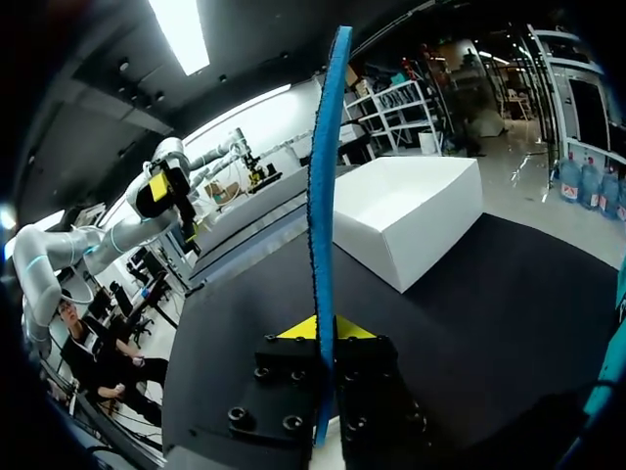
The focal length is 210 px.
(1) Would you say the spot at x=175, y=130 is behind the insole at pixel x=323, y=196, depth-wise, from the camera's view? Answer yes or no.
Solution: Yes.
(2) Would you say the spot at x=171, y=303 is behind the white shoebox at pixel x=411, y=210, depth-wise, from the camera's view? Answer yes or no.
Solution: Yes.
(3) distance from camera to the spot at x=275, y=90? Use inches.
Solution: Its depth is about 138.7 inches.
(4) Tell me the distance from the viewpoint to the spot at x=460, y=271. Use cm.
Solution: Its depth is about 31.7 centimeters.
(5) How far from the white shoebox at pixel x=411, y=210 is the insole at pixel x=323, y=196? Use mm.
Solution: About 253 millimeters.
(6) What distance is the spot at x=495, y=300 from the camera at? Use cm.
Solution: Around 23.4 centimeters.
